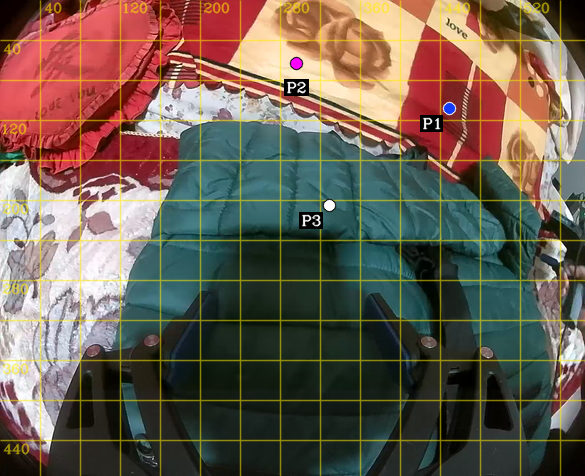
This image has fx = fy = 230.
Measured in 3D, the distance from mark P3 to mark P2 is 26.3 centimetres.
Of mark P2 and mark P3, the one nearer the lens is mark P3.
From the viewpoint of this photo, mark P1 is 28.2 centimetres away.
